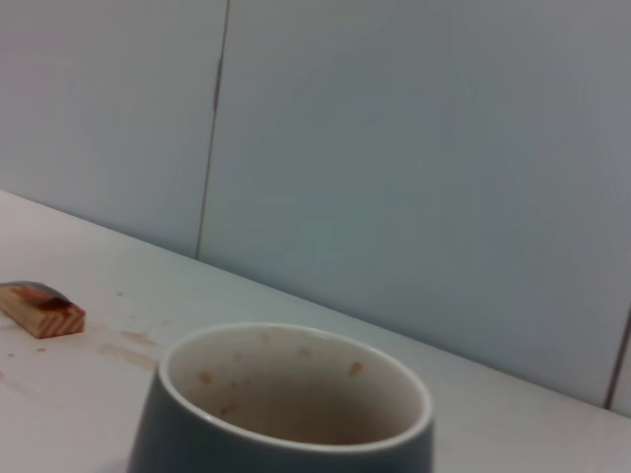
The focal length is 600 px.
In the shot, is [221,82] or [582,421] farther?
[221,82]

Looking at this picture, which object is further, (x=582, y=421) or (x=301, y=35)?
(x=301, y=35)

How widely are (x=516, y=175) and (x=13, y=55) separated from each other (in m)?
0.607

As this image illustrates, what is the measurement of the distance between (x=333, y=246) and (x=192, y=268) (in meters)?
0.147

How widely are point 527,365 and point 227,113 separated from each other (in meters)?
0.356

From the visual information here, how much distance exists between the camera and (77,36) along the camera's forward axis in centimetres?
66.9

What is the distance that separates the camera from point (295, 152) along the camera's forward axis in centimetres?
55.2

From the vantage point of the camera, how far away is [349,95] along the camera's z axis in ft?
1.702

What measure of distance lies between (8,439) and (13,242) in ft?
1.120

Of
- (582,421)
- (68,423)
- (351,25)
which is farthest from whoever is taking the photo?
(351,25)

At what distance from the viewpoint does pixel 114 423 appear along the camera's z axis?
29.3 cm

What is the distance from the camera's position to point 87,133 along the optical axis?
2.237 feet

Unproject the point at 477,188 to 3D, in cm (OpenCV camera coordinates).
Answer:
(12.3, -3.9, 47.2)

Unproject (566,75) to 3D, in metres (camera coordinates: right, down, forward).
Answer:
(0.175, -0.117, 0.432)

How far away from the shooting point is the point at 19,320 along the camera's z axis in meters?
0.380

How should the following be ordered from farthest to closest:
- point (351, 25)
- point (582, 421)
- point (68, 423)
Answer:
1. point (351, 25)
2. point (582, 421)
3. point (68, 423)

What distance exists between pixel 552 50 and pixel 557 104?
0.128ft

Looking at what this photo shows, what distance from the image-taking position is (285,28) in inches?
21.37

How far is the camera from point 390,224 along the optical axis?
513mm

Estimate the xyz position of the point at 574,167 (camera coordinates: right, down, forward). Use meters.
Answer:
(0.183, -0.051, 0.436)

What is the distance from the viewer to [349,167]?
52.6 centimetres

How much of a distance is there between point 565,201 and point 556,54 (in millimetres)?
106

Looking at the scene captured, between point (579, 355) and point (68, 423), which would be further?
point (579, 355)
